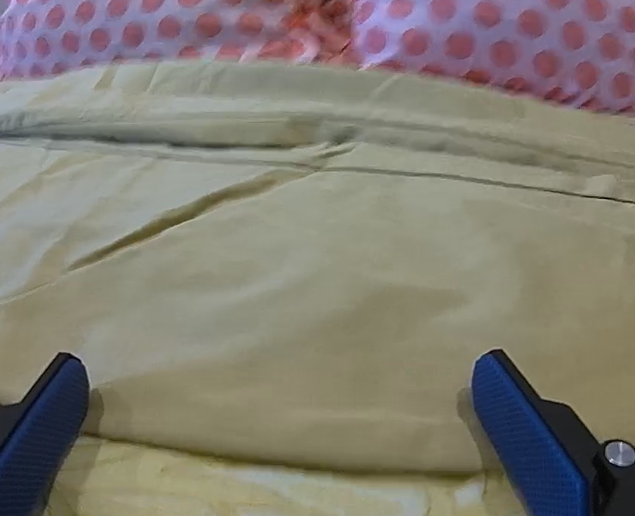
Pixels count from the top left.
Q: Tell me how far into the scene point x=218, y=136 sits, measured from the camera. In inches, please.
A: About 10.5 in.
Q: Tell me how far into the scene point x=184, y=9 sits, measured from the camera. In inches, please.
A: About 16.8 in.
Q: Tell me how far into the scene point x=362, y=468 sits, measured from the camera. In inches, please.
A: About 4.1 in.
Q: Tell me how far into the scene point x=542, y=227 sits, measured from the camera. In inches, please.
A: About 7.9 in.
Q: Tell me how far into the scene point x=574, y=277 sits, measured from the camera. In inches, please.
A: About 6.5 in.
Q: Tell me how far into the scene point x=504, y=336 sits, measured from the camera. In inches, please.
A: About 5.5 in.
